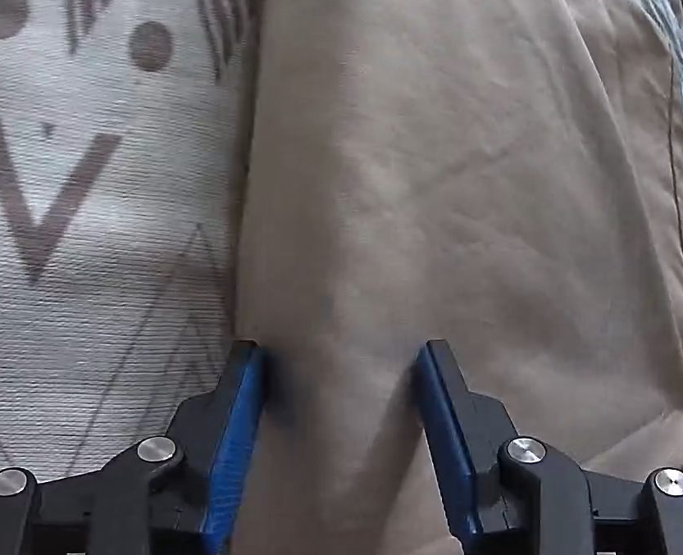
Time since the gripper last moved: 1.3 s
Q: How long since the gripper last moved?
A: 1.3 s
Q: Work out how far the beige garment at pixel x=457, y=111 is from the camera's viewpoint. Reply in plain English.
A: Along the camera's viewing axis, the beige garment at pixel x=457, y=111 is 0.153 m out.
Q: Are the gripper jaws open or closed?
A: The gripper jaws are open.
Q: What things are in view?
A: Brown cloth, patterned fabric, gripper fingers
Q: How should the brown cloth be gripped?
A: Gently pinch a fold
